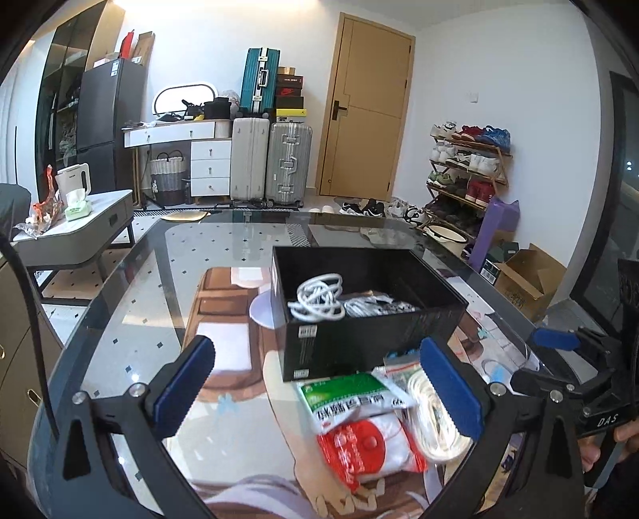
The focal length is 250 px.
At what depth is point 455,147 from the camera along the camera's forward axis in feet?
4.93

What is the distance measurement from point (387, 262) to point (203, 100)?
2.35 meters

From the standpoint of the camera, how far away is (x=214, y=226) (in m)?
0.49

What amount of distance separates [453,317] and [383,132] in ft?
8.86

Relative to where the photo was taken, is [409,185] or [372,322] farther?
[409,185]

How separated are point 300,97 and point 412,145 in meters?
1.30

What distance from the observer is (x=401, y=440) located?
133mm

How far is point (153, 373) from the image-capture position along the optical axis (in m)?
0.17

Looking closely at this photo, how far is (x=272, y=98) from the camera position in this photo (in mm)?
1635

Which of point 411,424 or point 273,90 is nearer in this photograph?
point 411,424

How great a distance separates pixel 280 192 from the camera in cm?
198.8

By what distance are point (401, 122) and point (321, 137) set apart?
0.96m

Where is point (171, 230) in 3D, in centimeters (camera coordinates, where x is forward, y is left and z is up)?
(44.4, 30.8, 7.3)

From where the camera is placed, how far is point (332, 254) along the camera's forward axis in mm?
274

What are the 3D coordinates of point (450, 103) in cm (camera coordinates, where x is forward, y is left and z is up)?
(164.6, -121.1, 148.7)

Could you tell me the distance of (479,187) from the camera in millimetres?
1336

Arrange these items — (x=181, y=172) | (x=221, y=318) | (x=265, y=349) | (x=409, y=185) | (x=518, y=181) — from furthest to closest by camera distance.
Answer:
(x=409, y=185) → (x=181, y=172) → (x=518, y=181) → (x=221, y=318) → (x=265, y=349)

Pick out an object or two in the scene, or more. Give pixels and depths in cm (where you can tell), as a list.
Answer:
- side table (80, 232)
- black box (372, 339): 18.9 cm
- shoe rack (467, 176)
- green-and-white packet (352, 399): 15.6 cm
- cardboard box (527, 280)
- red-and-white packet (372, 447): 12.9 cm
